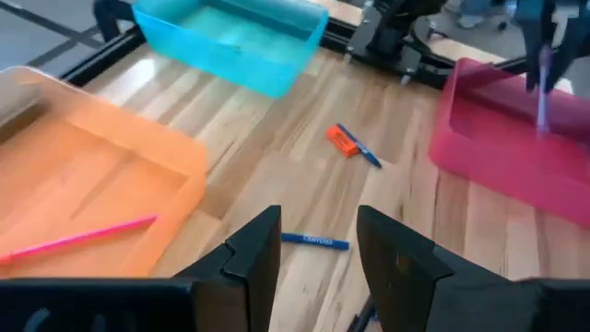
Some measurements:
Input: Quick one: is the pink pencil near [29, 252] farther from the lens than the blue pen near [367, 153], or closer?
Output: closer
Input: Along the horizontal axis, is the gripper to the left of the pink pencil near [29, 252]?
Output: nope
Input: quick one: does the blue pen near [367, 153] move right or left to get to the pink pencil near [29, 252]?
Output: left
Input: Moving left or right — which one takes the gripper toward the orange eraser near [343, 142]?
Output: right
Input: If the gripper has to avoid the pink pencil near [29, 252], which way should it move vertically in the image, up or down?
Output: up
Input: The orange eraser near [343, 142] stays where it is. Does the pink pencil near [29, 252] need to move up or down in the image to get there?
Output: up
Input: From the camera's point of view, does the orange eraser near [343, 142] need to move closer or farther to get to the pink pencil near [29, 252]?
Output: closer
